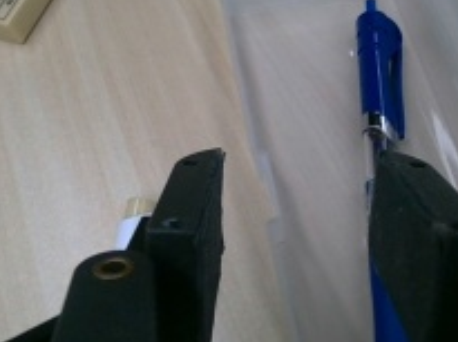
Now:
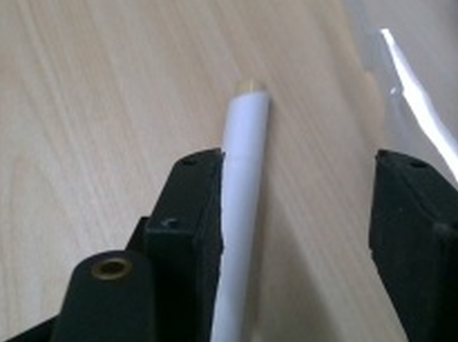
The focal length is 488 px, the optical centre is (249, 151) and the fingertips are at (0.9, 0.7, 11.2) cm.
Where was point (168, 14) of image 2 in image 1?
[73, 116]
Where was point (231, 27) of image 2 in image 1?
[133, 131]
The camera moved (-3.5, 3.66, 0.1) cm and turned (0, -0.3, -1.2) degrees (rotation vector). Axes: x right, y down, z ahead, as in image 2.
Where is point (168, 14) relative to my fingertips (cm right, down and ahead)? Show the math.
Same point in image 1: (73, 116)
Lens distortion: small
Without the rotation = (73, 116) rotated by (0, 0.3, 1.2) degrees = (77, 112)
Disparity in y = 112 − 14 = 98 px
Pixels from centre = 112 − 151 = -39 px
Depth = (focal length × move down − pixels from centre × move ahead) ÷ disparity = (488 × 3.66 − (-39) × 0.1) ÷ 98 = (1786.08 − (-3.9)) ÷ 98 = 1789.98 ÷ 98 = 18.3 cm
Right of the camera = (x − centre x) × depth ÷ focal length = (168 − 249) × 18.3 ÷ 488 = -3.0 cm
Down from the camera = (y − centre y) × depth ÷ focal length = (14 − 151) × 18.3 ÷ 488 = -5.1 cm
Offset = (right, down, depth) − fingertips = (-3.0, -5.1, 18.3) − (0.9, 0.7, 11.2) = (-3.9, -5.8, 7.1) cm
Is that point where the fingertips would close? no
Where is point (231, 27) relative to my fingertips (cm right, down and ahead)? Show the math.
Same point in image 1: (133, 131)
Lens distortion: small
Without the rotation = (133, 131) rotated by (0, 0.3, 1.2) degrees = (136, 129)
Disparity in y = 129 − 27 = 102 px
Pixels from centre = 129 − 151 = -22 px
Depth = (focal length × move down − pixels from centre × move ahead) ÷ disparity = (488 × 3.66 − (-22) × 0.1) ÷ 102 = (1786.08 − (-2.2)) ÷ 102 = 1788.28 ÷ 102 = 17.5 cm
Right of the camera = (x − centre x) × depth ÷ focal length = (231 − 249) × 17.5 ÷ 488 = -0.6 cm
Down from the camera = (y − centre y) × depth ÷ focal length = (27 − 151) × 17.5 ÷ 488 = -4.4 cm
Offset = (right, down, depth) − fingertips = (-0.6, -4.4, 17.5) − (0.9, 0.7, 11.2) = (-1.5, -5.1, 6.3) cm
Is that point where the fingertips would close? no
